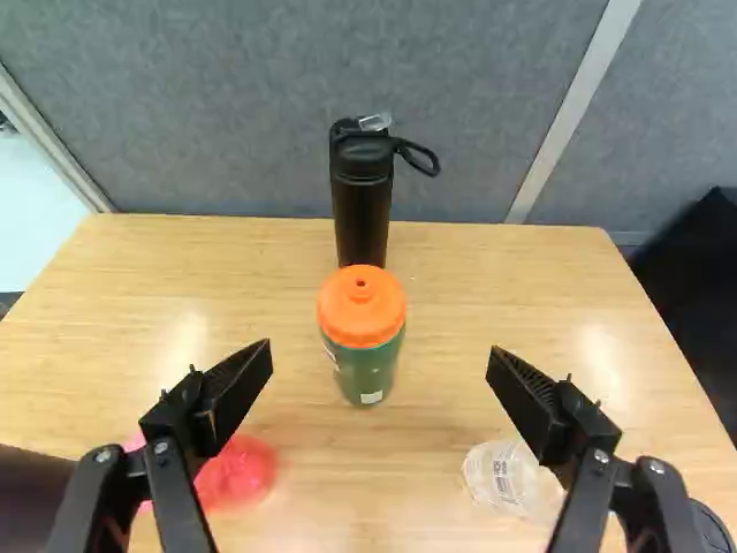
Query: At what distance from the camera does the green bottle at column 365, row 370 appear?
Result: Roughly 232 mm from the viewpoint.
Query: please estimate depth for the table at column 380, row 508
Result: Roughly 292 mm.
Query: How much distance separates the camera from the tall black bottle at column 363, row 209?
Result: Maybe 306 mm.
Query: between pixel column 236, row 454 and pixel column 167, row 182 which is further from camera
Result: That's pixel column 167, row 182.
Query: How far is the table at column 380, row 508 to the green bottle at column 365, row 370?
Result: The distance is about 177 mm.
